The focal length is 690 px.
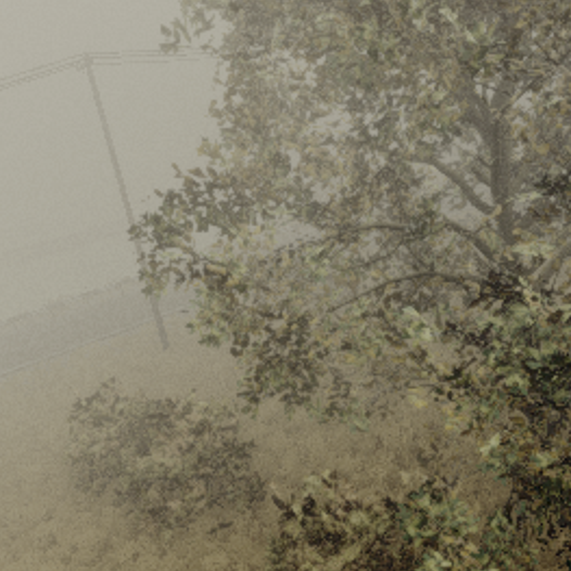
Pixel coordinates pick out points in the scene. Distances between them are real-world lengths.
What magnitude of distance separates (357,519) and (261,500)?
546cm

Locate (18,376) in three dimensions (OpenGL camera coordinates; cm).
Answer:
(-1100, -366, -2973)

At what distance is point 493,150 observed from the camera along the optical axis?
10592 mm

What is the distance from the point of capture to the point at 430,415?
18.6 m

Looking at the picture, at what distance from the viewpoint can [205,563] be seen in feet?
48.3

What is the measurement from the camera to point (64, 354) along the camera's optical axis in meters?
32.6

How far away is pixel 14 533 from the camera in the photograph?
60.8 feet

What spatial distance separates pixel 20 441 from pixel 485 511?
1654 cm

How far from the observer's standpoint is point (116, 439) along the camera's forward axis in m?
18.0

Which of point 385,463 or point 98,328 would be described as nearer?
point 385,463

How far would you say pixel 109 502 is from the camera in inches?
721

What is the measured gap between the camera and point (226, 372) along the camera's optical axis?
25116 millimetres

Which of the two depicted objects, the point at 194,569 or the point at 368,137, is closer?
the point at 368,137

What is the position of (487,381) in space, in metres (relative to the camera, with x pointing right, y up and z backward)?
(2.61, -1.20, -8.91)

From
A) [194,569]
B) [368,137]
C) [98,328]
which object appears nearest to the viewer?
[368,137]

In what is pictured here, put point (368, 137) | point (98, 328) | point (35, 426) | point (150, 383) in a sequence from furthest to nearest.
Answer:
point (98, 328), point (150, 383), point (35, 426), point (368, 137)

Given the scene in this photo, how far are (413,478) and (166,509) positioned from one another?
5887 millimetres

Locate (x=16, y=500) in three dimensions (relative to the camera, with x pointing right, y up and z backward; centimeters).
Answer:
(-720, -571, -1955)

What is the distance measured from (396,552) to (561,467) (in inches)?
161

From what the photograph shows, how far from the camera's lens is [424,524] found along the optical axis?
389 inches

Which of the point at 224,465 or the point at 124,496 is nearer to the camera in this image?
the point at 224,465

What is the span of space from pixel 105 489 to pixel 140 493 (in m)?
2.96
